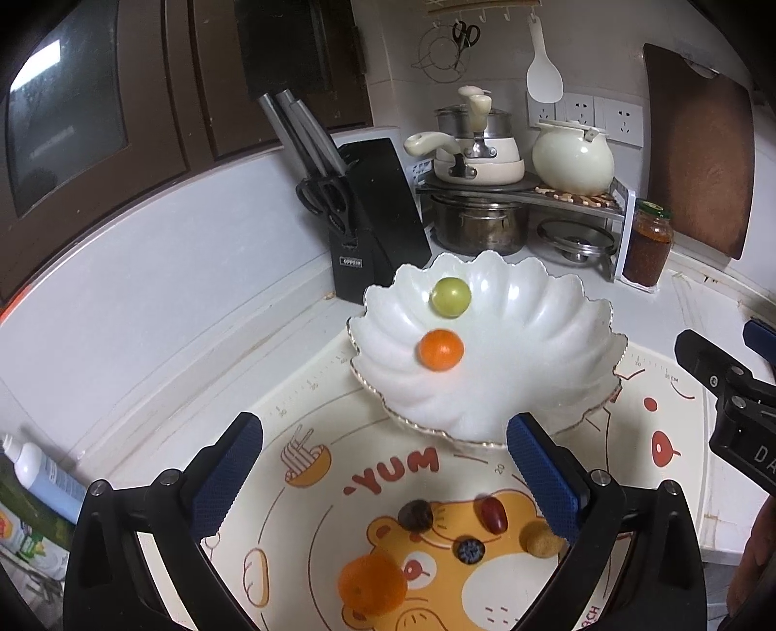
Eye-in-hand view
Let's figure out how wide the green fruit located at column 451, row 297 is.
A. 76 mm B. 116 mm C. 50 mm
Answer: C
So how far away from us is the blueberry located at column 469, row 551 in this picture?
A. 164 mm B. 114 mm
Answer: A
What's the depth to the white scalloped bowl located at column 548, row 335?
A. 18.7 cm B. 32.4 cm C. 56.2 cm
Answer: B
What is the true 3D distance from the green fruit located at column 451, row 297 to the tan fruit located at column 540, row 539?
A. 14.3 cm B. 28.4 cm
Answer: B
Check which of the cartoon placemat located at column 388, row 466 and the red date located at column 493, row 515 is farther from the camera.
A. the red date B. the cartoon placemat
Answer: B
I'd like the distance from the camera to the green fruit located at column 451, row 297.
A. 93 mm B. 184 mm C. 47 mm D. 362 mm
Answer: D
